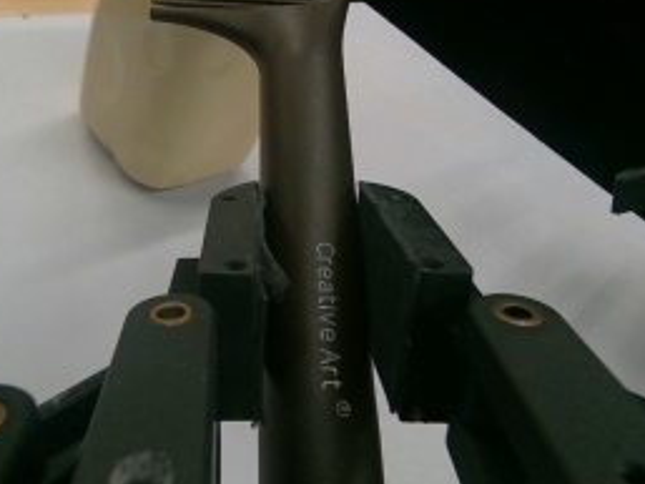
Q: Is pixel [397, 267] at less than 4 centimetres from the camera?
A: No.
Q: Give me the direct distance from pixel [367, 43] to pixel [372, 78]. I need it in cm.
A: It comes to 6.8 centimetres.
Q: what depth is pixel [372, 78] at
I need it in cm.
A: It's about 49.6 centimetres away.
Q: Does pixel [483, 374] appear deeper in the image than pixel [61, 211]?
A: No.
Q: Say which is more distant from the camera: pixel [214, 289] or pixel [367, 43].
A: It's pixel [367, 43].
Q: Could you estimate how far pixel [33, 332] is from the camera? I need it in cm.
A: I'd say 20.7 centimetres.
